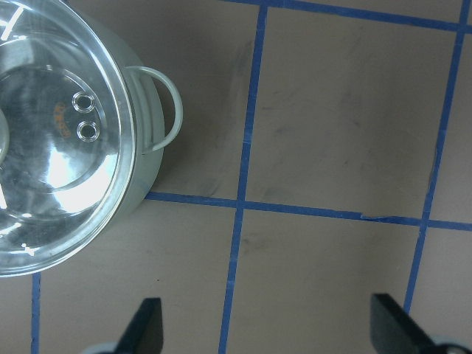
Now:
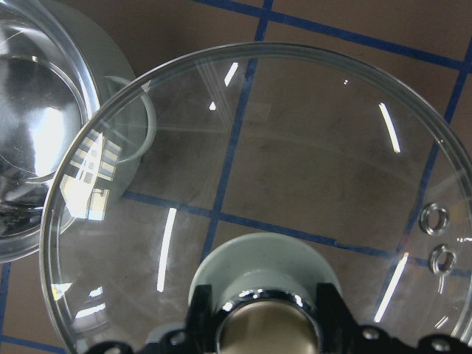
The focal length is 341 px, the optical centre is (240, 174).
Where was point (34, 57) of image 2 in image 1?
[49, 66]
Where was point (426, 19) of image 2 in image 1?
out of view
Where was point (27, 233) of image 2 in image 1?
[67, 235]
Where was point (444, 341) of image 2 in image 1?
on the gripper
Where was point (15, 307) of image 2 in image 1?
[49, 326]
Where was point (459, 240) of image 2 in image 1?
out of view
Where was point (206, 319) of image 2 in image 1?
on the gripper
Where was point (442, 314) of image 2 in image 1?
out of view
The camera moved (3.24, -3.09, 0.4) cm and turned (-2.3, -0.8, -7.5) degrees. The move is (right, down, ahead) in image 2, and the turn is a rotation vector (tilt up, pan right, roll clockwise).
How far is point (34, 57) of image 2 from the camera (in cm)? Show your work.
In image 1: (49, 66)
Lens distortion: small
With the camera's turn undone = (49, 66) rotated by (2.3, 0.8, 7.5) degrees = (69, 28)
Shift in x = 69 − 34 = 35 px
Pixels from centre = 69 − 240 = -171 px
Depth = (focal length × move right − pixels from centre × move ahead) ÷ shift = (341 × 3.24 − (-171) × 0.4) ÷ 35 = (1104.84 − (-68.4)) ÷ 35 = 1173.24 ÷ 35 = 33.5 cm
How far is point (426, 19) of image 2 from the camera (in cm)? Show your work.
In image 1: out of view, so can't triangulate
Depth ≈ 37.4 cm
